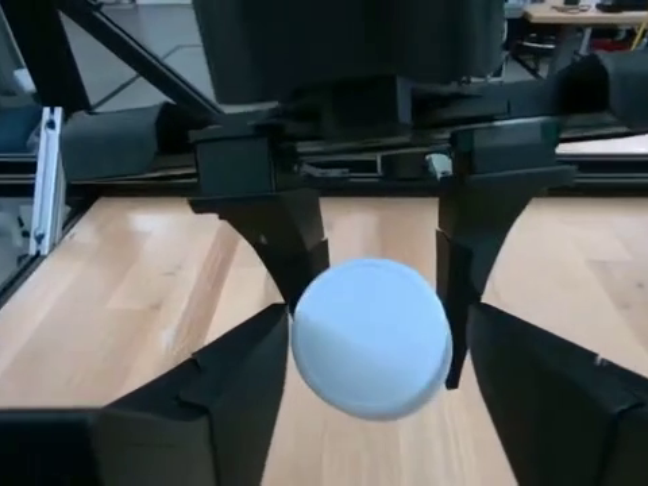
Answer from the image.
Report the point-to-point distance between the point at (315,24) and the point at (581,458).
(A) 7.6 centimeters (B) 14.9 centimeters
(A) 7.6 centimeters
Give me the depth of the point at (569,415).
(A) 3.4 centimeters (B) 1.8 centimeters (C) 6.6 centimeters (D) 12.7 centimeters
(C) 6.6 centimeters
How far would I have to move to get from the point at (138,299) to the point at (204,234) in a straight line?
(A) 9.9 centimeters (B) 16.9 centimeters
(A) 9.9 centimeters
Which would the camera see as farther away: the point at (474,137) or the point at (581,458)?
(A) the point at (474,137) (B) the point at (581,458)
(A) the point at (474,137)
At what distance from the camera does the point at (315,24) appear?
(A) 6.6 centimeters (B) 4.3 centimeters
(A) 6.6 centimeters
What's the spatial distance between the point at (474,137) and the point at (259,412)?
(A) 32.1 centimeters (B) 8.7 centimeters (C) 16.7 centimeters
(B) 8.7 centimeters
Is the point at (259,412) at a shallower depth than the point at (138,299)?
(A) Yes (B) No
(A) Yes
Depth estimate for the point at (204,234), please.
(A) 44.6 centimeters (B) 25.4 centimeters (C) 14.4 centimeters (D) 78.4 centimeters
(A) 44.6 centimeters
